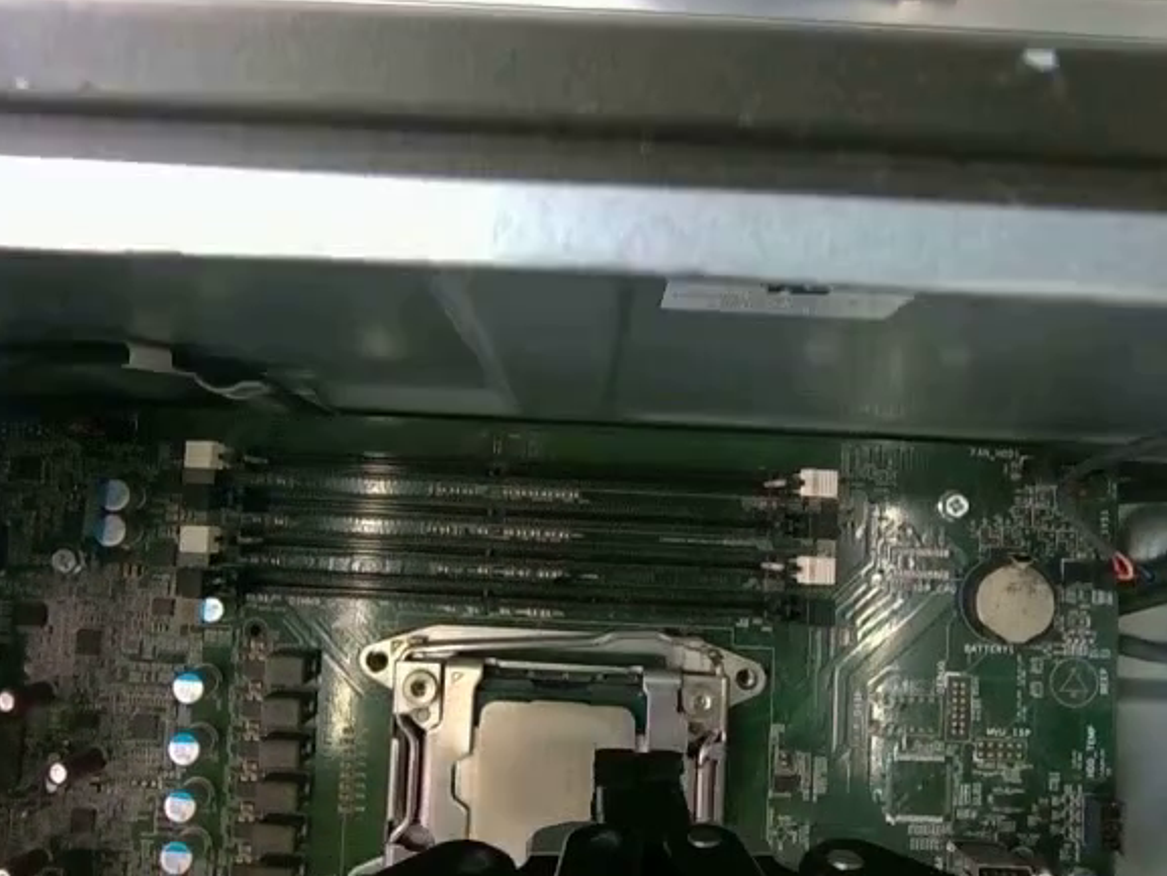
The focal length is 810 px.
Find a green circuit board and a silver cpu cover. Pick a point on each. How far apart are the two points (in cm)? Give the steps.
Green circuit board: at (907, 731), depth ≈ 20.4 cm
Silver cpu cover: at (502, 711), depth ≈ 19.6 cm
Offset in the image plane ≈ 10.3 cm
Depth offset = 20.4 - 19.6 = 0.8 cm
Total distance = √(offset in the image plane² + depth offset²) = √(10.3² + 0.8²) = 10.3 cm
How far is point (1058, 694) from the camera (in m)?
0.204
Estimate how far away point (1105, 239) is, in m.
0.060
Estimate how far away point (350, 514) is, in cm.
20.5
